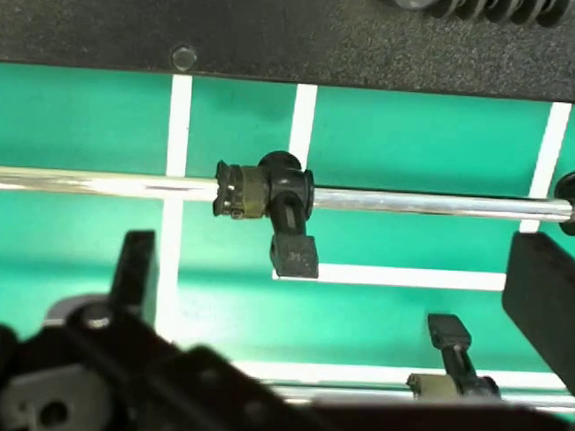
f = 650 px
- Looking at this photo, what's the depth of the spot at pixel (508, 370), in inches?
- 23.2 in
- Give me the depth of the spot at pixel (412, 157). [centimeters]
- 50.2 cm
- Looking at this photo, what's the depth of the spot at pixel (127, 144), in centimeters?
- 46.1 cm
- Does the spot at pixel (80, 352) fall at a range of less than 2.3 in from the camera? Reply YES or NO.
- NO
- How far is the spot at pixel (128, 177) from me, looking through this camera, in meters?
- 0.388 m
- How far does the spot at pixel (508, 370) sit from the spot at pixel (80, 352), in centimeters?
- 54.1 cm
